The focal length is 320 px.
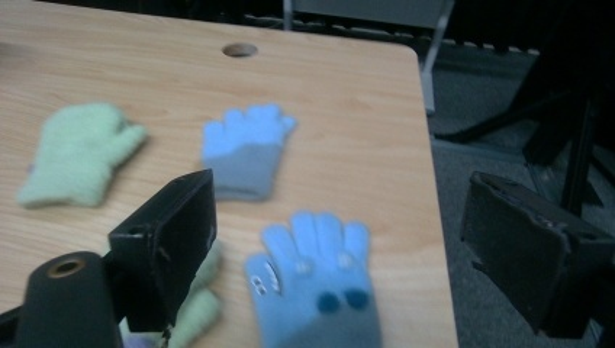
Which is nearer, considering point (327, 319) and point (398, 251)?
point (327, 319)

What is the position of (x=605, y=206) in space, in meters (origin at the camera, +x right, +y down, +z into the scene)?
(0.991, 0.110, 1.040)

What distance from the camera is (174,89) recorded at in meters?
0.367

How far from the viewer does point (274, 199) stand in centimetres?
25.7

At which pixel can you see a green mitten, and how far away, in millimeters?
[77,152], 257 millimeters

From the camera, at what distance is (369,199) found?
0.262m

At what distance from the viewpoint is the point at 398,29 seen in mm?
1892

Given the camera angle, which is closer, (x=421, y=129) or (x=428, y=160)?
(x=428, y=160)

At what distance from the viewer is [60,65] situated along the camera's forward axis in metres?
0.393

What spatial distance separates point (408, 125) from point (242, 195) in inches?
7.70

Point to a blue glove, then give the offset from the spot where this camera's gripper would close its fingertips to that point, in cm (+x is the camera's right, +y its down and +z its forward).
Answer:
(247,148), offset (-6.2, -2.9, 16.7)

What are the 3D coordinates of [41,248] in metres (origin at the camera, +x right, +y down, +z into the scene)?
(-0.184, 0.052, 0.216)

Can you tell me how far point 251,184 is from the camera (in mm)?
243

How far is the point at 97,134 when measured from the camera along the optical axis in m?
0.273

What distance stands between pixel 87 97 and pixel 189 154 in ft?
0.527

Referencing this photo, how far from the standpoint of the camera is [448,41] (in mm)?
1853

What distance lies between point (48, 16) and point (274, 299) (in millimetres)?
597

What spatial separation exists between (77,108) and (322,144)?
0.755 feet

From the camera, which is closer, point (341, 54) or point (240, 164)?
point (240, 164)
